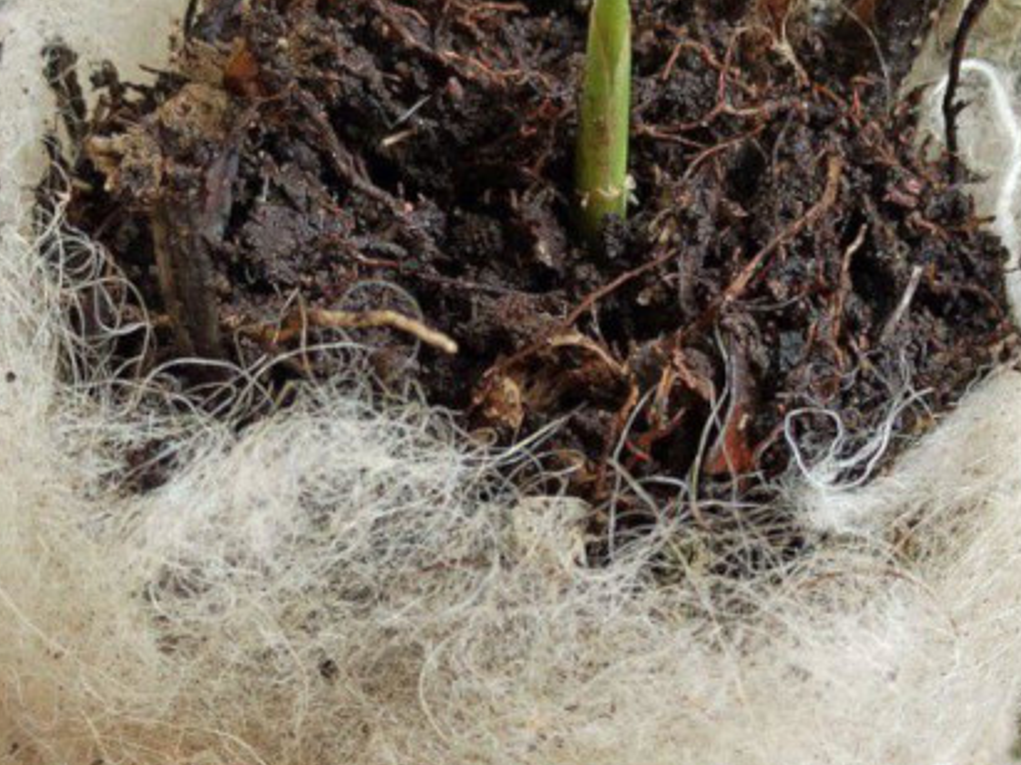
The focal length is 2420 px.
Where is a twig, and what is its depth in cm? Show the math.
Position in the image: (363, 324)
Opposite edges: (281, 326), (455, 344)
Apparent size = √((455 - 281)² + (344 - 326)²) = 175 px
Actual size ≈ 1.4 cm
Distance = focal length × actual size / apparent size = 2420 × 1.4 / 175 = 19.4 cm
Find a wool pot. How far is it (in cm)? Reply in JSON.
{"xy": [448, 639], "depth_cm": 18.6}
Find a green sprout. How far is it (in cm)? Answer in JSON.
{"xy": [607, 73], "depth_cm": 18.7}
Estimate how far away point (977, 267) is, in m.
0.211
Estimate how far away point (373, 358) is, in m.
0.193
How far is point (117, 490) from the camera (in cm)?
19.3
